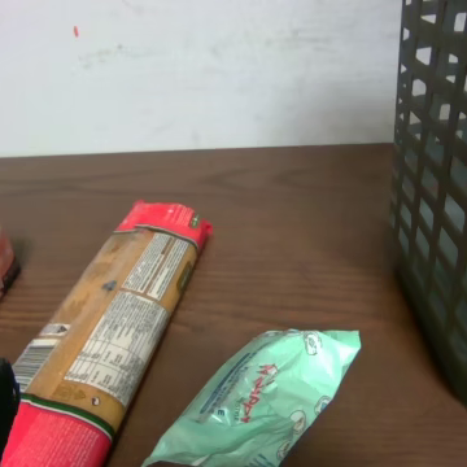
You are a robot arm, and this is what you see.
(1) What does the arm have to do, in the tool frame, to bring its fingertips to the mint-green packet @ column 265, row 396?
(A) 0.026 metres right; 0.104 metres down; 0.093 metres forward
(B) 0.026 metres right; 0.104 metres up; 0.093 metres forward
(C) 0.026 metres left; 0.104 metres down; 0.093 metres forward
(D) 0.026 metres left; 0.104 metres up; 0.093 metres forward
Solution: (A) 0.026 metres right; 0.104 metres down; 0.093 metres forward
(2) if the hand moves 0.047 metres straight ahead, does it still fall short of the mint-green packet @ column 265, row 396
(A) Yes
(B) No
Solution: (A) Yes
